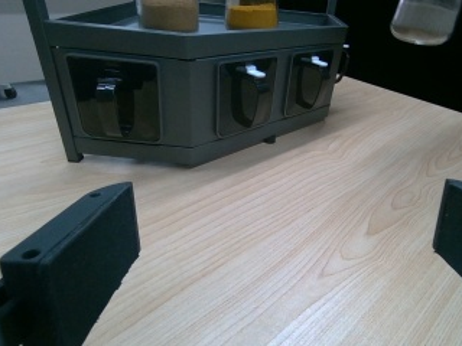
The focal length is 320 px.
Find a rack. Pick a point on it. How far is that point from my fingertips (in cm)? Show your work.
Where the fingertips would meet: at (279, 194), depth ≈ 11.4 cm
Rack: at (192, 108), depth ≈ 34.7 cm
Ahead = object depth − fingertip depth = 34.7 − 11.4 = 23.3 cm
Right of the fingertips ≈ -7.6 cm
Down from the fingertips ≈ -7.9 cm
Straight-line distance = √(ahead² + right² + down²) = √(23.3² + (-7.6)² + (-7.9)²) = 25.7 cm
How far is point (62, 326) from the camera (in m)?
0.061
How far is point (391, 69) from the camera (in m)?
1.013
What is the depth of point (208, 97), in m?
0.355
